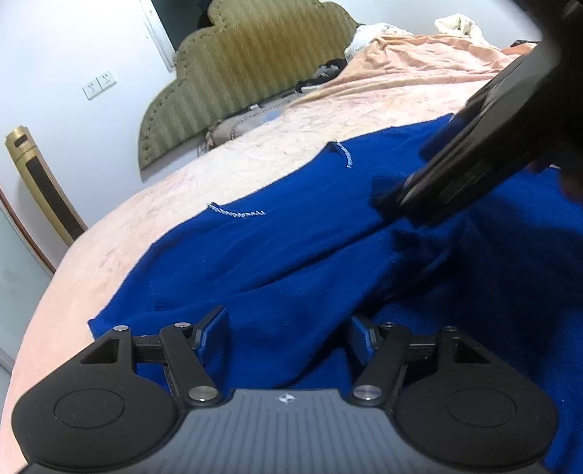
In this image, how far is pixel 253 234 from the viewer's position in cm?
27.1

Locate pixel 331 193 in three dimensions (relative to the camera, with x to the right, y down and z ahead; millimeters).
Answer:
(41, -44, 286)

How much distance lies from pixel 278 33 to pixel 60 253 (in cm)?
179.7

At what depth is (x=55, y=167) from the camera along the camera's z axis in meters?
1.021

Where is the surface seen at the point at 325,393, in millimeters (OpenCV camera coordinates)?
(8, 37, 60)

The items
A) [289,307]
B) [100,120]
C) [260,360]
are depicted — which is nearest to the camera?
[260,360]

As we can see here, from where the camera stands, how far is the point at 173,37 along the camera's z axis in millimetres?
1189

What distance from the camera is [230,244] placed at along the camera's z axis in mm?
272

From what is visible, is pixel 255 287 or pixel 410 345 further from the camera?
pixel 255 287

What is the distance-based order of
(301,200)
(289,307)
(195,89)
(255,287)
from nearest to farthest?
(289,307) → (255,287) → (301,200) → (195,89)

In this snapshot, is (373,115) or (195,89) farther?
(195,89)

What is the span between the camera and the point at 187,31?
3.993 feet

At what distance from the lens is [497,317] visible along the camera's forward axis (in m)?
0.113

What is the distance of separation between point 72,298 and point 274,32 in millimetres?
1735

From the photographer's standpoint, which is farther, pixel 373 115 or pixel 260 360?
pixel 373 115

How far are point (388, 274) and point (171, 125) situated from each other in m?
1.443

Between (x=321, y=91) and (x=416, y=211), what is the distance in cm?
72.5

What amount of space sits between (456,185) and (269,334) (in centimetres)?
12.8

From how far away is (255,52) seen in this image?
4.555 ft

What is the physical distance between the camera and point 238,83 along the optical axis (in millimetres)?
1406

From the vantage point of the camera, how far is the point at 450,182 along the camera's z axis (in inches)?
4.45

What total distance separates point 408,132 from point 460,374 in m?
0.363

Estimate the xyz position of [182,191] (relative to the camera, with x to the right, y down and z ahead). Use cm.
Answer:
(-21.0, -8.9, 51.3)
